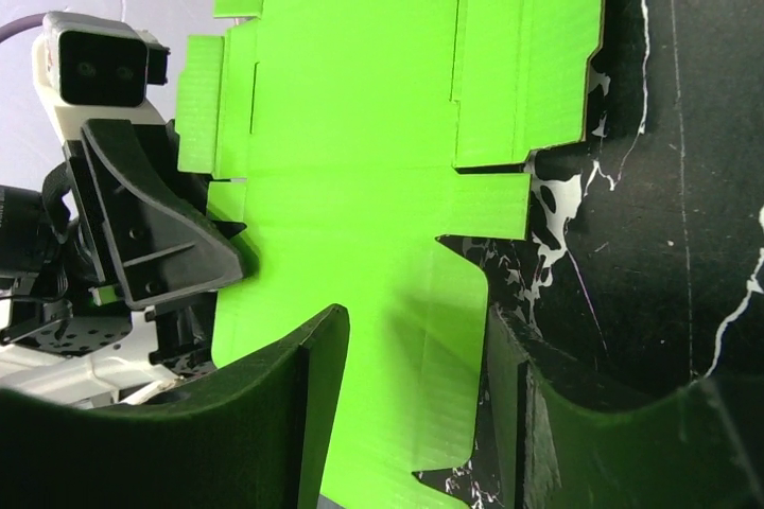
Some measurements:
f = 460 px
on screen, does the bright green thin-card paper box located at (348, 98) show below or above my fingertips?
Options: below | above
above

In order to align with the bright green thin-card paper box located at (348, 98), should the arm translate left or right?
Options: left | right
left

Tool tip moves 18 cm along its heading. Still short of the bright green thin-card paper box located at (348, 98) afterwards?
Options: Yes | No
No

